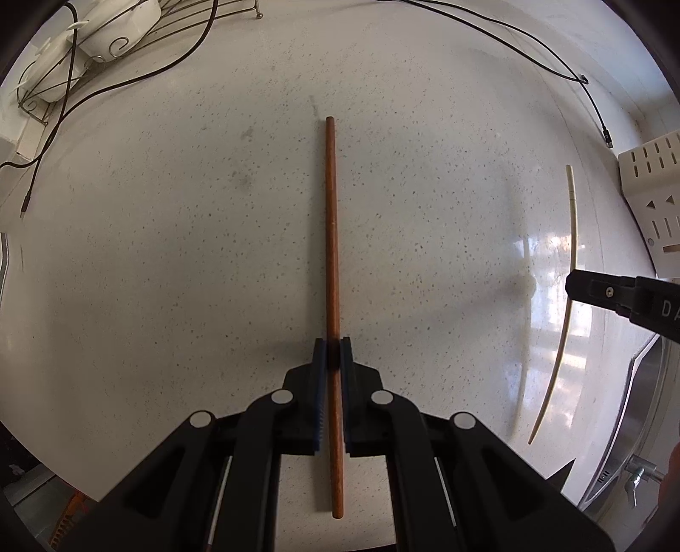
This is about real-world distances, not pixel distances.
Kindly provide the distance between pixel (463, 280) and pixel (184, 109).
~21.3 cm
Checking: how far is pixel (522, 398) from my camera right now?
~13.8 cm
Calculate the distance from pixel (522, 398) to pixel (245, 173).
~23.3 cm
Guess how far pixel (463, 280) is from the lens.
~13.6 cm
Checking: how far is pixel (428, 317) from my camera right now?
~13.4 cm
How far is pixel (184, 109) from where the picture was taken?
~12.7 cm
